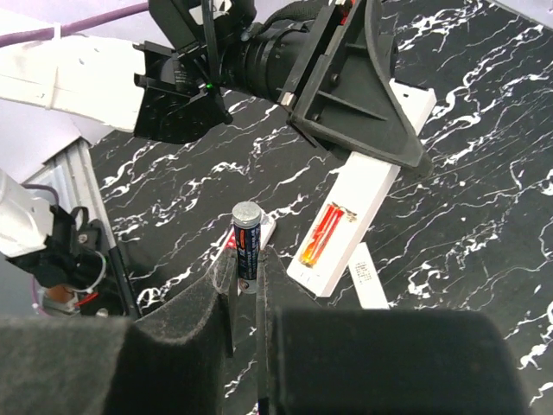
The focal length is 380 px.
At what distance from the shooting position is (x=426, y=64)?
0.572 metres

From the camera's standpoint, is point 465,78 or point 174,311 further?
point 465,78

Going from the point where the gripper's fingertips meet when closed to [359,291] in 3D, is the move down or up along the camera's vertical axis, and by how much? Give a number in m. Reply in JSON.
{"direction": "down", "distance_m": 0.079}

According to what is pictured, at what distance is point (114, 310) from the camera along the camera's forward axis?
526 millimetres

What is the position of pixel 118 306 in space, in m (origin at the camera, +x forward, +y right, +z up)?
(0.527, -0.226, -0.141)

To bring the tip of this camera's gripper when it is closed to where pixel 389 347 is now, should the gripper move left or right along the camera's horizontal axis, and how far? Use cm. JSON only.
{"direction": "right", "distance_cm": 2.1}

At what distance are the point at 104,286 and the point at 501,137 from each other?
58.3 centimetres

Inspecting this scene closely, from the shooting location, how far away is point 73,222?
0.499 meters

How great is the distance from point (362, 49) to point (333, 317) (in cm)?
24.5

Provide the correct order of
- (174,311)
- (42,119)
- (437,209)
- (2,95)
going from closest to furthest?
(174,311)
(2,95)
(437,209)
(42,119)

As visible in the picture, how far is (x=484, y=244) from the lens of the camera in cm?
42.4

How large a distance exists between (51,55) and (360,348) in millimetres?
317

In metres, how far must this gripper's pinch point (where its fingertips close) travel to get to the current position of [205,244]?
0.403

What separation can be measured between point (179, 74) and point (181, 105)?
25 mm

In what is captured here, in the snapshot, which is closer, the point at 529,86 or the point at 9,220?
the point at 9,220

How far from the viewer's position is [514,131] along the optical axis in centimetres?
47.7

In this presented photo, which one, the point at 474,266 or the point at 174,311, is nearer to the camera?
the point at 174,311

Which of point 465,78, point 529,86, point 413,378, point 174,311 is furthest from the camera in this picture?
point 465,78

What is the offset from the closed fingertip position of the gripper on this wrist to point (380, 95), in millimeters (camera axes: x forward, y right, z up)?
(93, 78, 91)

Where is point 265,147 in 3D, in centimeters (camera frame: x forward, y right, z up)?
(59.1, -1.7, 9.4)

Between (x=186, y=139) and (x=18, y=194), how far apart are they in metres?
0.217

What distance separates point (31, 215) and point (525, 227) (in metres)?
0.558

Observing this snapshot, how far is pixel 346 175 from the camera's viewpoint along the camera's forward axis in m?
0.250

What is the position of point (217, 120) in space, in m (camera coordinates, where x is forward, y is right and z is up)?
(0.337, -0.053, 0.078)

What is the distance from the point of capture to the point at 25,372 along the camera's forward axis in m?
0.030

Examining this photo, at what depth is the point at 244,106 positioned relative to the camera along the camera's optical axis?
64.9 cm

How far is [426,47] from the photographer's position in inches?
23.16
